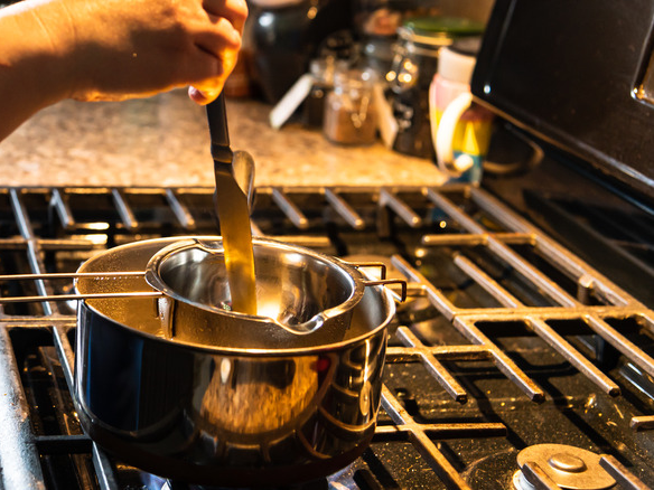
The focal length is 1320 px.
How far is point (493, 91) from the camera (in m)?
1.163
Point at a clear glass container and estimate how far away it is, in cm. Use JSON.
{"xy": [351, 109], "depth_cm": 144.5}
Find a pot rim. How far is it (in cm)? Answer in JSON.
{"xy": [248, 317], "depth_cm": 76.5}
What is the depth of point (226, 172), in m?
0.836
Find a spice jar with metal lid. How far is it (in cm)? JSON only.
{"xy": [420, 76], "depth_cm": 139.9}
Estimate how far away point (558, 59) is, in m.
1.082
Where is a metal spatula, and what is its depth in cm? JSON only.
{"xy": [231, 214], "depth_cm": 83.5}
